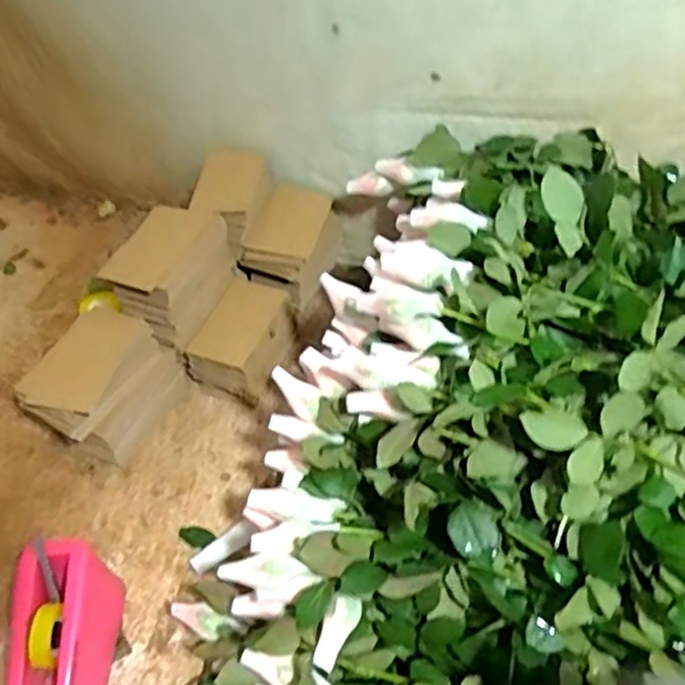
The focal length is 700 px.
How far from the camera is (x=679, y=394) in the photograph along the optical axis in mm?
562

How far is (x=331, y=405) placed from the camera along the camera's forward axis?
2.183 ft

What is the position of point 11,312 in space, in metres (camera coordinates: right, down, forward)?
(-0.483, -0.044, 1.019)

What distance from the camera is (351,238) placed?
104.0 cm

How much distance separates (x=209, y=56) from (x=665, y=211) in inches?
26.17

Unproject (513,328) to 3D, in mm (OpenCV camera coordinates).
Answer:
(145, -12, 592)

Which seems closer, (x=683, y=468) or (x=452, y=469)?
(x=683, y=468)

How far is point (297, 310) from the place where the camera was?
0.955m

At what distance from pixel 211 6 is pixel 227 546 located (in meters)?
0.737

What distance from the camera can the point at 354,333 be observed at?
0.725 metres

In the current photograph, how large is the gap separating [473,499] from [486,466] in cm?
3.3

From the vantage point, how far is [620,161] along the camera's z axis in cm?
79.0

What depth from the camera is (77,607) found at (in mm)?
651

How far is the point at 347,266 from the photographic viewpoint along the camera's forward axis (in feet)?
3.473

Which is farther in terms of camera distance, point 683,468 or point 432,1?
point 432,1

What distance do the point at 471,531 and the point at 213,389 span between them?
1.361 feet

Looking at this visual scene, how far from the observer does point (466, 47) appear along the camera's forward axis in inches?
30.86

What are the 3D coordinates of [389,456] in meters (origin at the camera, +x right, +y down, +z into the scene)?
(0.041, 0.098, 0.603)

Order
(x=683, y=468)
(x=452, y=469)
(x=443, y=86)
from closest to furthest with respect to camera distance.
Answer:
(x=683, y=468) → (x=452, y=469) → (x=443, y=86)

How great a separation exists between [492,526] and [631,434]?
0.441 ft

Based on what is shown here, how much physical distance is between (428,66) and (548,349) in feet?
1.327

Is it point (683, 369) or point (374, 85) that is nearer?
point (683, 369)

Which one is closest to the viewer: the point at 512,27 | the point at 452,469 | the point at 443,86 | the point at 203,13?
the point at 452,469
